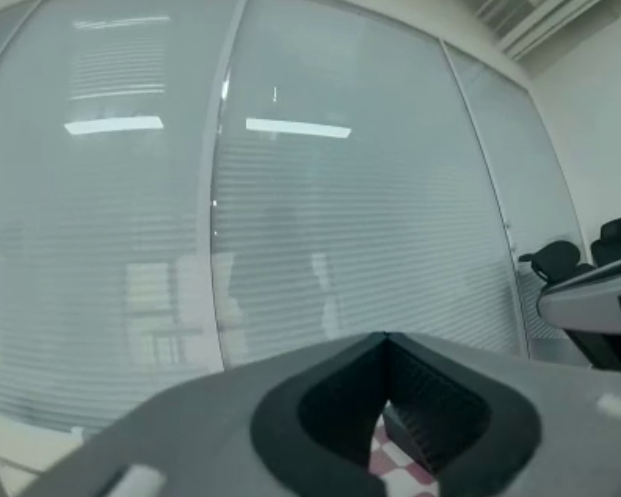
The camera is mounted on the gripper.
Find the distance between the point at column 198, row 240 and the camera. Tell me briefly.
53.2 cm, roughly.
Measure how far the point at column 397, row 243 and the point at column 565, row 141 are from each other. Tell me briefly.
Looks like 187.4 cm.
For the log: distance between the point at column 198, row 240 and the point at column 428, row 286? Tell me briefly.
Just about 61.1 cm.
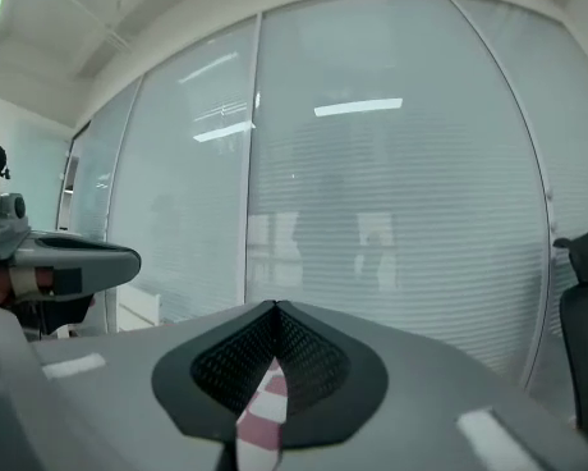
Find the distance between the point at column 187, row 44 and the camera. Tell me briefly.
78.7 cm, roughly.
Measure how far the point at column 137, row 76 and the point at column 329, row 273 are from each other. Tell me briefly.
Looks like 194.9 cm.
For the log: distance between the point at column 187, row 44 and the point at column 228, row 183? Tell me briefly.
Just about 114.0 cm.
